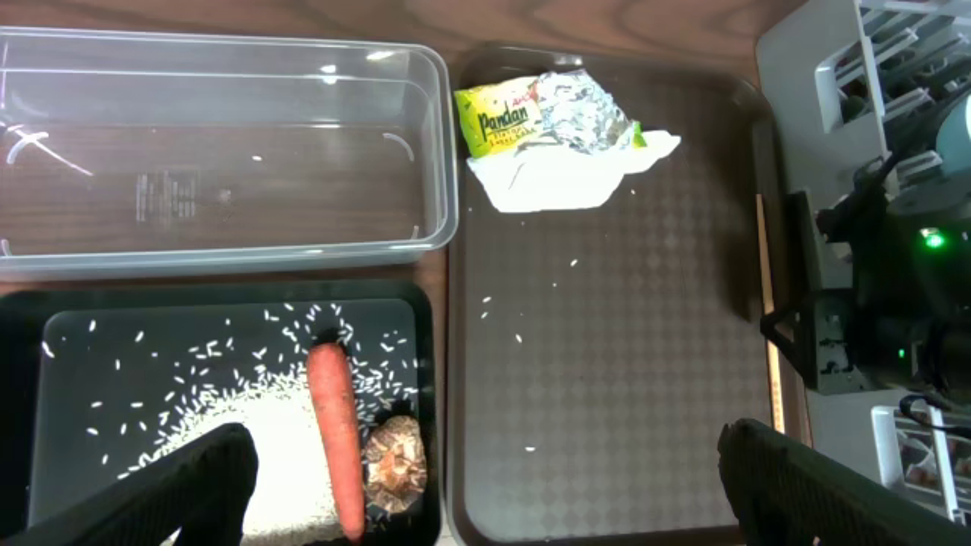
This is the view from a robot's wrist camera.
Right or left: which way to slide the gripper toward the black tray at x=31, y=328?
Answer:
left
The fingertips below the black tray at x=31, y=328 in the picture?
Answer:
yes
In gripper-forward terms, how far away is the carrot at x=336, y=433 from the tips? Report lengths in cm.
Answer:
approximately 18 centimeters
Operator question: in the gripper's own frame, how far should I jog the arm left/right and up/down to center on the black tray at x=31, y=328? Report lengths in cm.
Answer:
left: 30 centimeters and down: 10 centimeters
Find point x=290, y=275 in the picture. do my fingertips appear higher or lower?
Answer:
lower
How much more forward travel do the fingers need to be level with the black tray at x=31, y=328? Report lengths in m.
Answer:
approximately 0.20 meters
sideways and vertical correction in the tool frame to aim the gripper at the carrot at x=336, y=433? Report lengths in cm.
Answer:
left: 10 centimeters and down: 17 centimeters
